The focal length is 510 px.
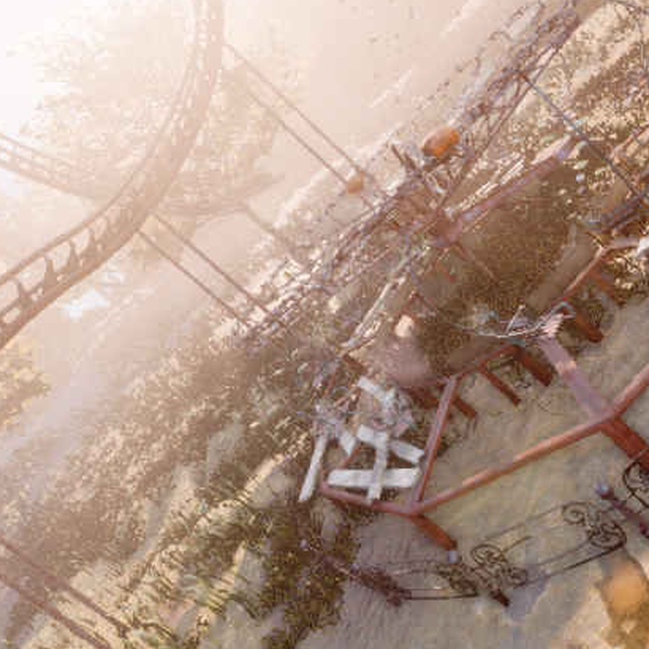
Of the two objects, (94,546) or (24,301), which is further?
(94,546)

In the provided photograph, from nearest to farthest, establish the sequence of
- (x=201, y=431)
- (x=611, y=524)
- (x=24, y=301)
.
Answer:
(x=611, y=524), (x=24, y=301), (x=201, y=431)

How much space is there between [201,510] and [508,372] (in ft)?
25.4

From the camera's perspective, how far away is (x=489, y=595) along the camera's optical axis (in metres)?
6.53

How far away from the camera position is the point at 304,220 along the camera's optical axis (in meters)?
45.2

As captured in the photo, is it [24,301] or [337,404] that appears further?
[24,301]

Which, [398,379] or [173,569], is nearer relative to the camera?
[398,379]

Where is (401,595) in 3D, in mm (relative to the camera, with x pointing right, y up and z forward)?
(1106, -3865, 7795)

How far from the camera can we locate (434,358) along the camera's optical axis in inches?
482

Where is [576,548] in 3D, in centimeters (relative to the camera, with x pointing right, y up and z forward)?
(275, -240, 583)

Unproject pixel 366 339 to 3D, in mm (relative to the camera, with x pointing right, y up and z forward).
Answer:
(1231, -360, 15085)

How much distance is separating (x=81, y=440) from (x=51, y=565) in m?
15.1

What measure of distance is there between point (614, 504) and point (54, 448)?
46763 mm

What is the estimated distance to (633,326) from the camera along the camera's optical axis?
24.9 feet

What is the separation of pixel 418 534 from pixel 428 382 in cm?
267

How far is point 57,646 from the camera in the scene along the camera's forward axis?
2084cm

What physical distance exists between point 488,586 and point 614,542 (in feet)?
5.08

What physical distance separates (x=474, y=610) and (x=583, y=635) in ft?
5.18

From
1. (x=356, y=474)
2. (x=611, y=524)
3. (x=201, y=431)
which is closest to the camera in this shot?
(x=611, y=524)

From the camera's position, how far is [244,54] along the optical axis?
30.8 meters

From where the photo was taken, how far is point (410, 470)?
8313 millimetres

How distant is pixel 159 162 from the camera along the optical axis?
18.3m

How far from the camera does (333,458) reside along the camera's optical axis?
13.5 metres
